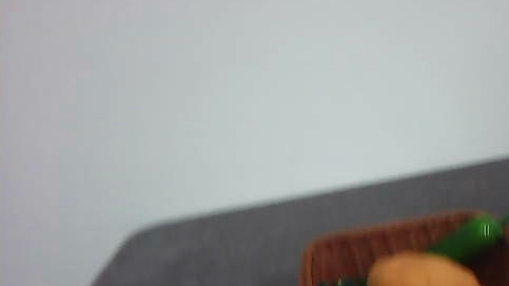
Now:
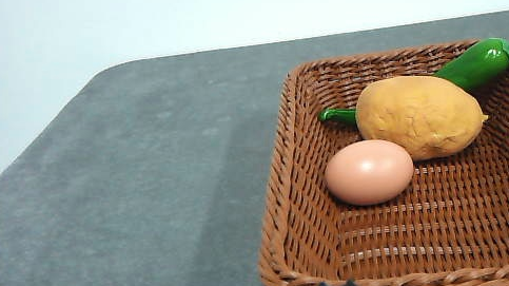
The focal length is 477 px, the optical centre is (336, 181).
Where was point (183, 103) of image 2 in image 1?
[208, 269]
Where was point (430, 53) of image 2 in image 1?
[429, 226]
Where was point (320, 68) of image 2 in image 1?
[332, 242]
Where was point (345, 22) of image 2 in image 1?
[350, 177]
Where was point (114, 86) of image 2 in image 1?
[143, 250]
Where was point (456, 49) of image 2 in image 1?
[452, 221]
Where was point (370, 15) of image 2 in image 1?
[372, 170]
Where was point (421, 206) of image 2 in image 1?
out of view
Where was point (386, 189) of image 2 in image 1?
out of view
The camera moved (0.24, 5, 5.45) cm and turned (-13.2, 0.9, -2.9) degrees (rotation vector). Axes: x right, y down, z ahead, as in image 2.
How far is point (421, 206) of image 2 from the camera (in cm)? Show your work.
Same point in image 1: out of view, so can't triangulate
Estimated depth ~ 32.3 cm
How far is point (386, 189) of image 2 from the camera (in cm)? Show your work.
Same point in image 1: out of view, so can't triangulate
Estimated depth ~ 31.0 cm
